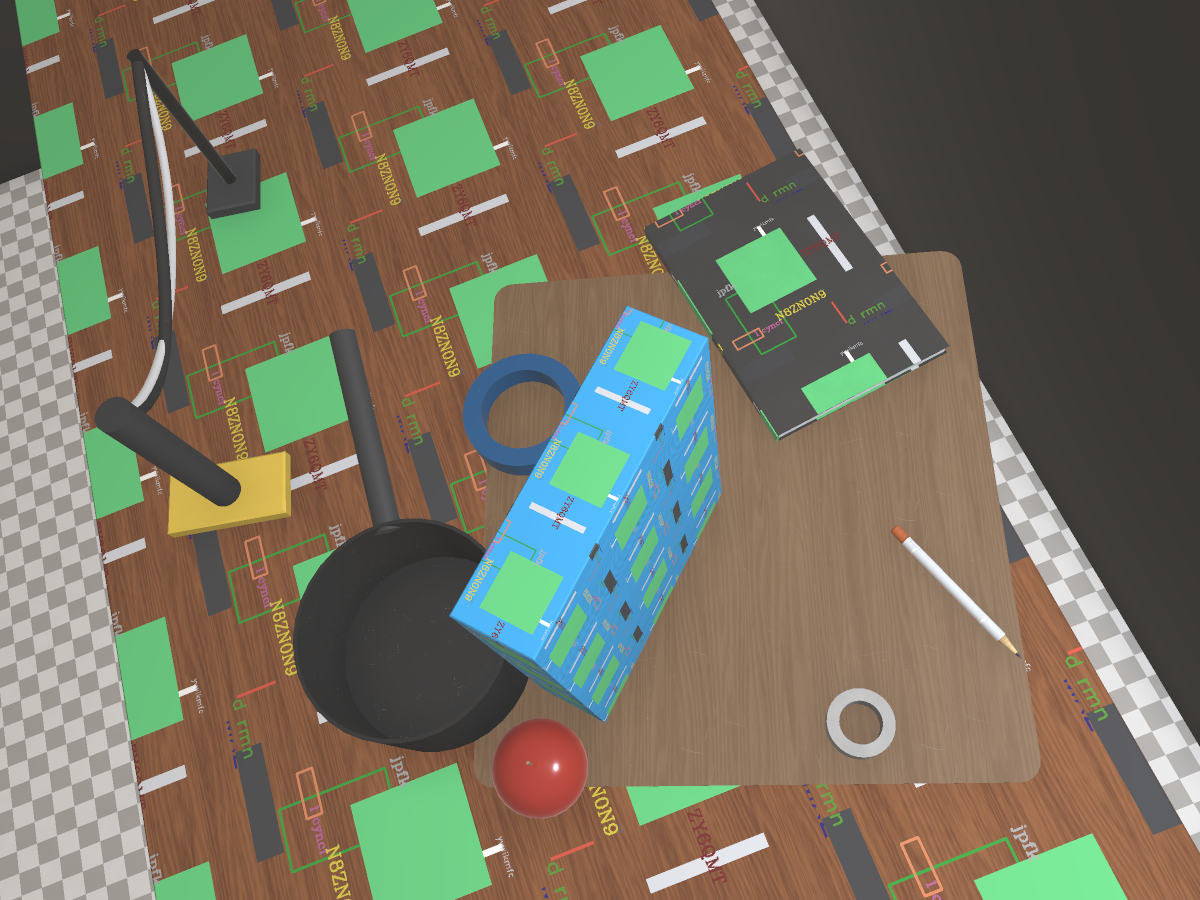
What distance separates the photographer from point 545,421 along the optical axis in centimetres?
89.6

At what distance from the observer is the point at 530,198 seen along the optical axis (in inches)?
39.03

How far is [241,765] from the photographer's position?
819 millimetres

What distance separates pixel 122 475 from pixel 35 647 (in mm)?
824

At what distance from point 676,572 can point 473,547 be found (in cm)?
16.5

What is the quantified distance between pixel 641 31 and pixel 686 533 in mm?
579

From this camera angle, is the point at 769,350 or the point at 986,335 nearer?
the point at 769,350

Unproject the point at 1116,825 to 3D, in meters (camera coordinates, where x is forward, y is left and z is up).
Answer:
(0.712, -0.371, -0.270)

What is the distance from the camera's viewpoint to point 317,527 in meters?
0.890

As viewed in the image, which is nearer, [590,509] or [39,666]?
[590,509]

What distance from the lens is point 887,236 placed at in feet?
5.345

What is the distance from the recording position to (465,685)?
31.98 inches

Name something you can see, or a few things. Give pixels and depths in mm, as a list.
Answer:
- pen [953, 588]: 782 mm
- pot [396, 614]: 843 mm

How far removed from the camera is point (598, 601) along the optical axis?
0.609 metres

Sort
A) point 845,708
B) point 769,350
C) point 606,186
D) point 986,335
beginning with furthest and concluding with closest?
point 986,335 > point 606,186 > point 769,350 > point 845,708

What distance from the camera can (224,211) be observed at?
1.028 m

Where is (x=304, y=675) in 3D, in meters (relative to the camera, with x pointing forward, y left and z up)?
(0.745, 0.222, -0.170)

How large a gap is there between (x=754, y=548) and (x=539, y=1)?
66.1cm
